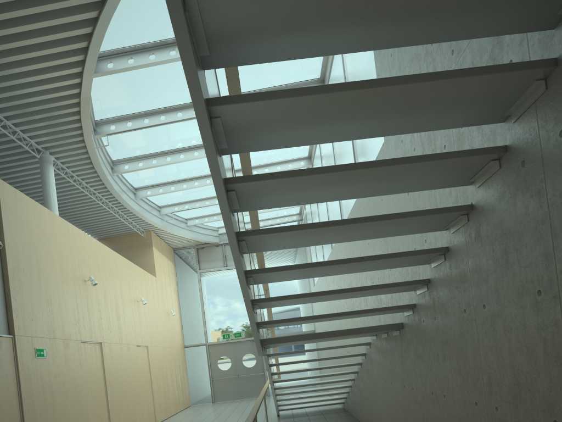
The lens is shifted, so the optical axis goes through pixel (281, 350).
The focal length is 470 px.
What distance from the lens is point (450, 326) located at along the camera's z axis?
3.59 m

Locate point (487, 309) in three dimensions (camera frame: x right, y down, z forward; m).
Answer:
(1.30, -0.26, 2.93)

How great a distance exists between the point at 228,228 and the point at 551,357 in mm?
1870

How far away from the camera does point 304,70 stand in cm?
785

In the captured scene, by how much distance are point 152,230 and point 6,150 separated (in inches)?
249

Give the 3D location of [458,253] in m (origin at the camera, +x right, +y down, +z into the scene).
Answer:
(1.25, -0.68, 3.27)

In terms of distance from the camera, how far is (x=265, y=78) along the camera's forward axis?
25.9 feet

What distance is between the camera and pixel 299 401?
10.3 metres

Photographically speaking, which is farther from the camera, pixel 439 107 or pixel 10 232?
pixel 10 232

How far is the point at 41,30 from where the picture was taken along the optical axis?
5.28m

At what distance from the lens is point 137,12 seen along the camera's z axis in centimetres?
586

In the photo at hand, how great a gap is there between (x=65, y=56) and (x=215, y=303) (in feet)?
36.8

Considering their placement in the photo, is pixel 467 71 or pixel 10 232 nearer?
pixel 467 71

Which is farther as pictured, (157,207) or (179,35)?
(157,207)

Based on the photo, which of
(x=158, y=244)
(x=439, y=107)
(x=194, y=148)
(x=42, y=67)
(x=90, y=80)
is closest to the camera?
(x=439, y=107)

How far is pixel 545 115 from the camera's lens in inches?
83.4

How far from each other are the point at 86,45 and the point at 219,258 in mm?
11254

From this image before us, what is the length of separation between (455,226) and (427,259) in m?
0.43

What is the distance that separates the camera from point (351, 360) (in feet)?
28.9

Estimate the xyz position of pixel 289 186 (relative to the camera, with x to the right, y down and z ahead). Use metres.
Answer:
(0.05, -0.92, 2.61)

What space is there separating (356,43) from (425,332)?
2730 mm

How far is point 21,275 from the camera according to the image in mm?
6335

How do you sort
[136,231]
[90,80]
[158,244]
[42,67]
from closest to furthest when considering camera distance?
[42,67] → [90,80] → [136,231] → [158,244]
